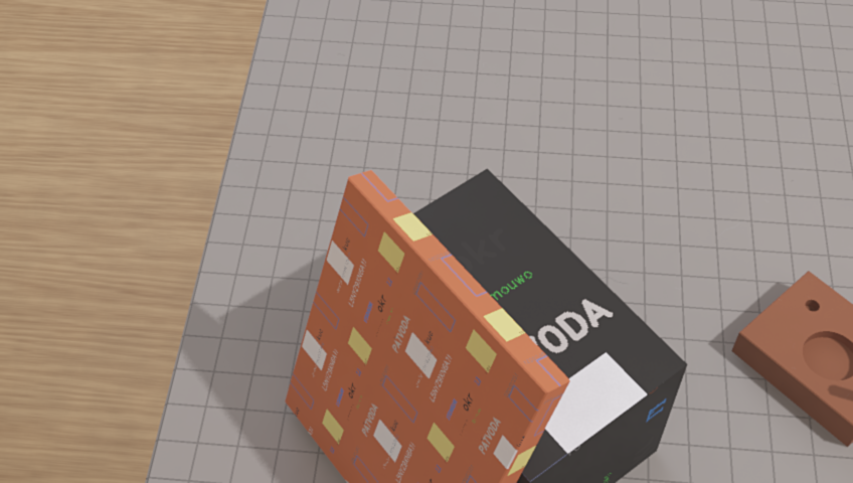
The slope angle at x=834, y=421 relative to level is 90°.
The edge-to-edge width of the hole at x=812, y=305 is 0.7 cm.
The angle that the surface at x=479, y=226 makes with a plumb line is 90°.
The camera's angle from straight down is 35°.
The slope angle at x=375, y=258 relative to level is 70°.
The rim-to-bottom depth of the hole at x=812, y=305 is 0.5 cm.
